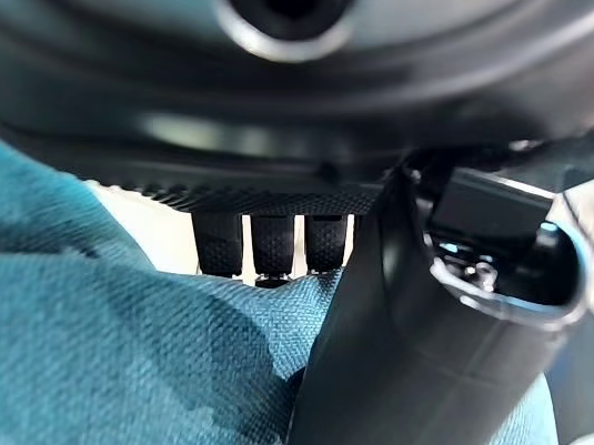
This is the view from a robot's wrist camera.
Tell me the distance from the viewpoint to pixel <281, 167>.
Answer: 0.071 m
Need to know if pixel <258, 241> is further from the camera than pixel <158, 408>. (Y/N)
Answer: Y
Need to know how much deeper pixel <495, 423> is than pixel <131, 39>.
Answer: 0.021 m
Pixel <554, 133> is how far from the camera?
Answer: 0.063 m
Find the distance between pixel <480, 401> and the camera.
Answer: 0.066 m
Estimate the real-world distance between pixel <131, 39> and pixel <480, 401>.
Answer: 0.090 m
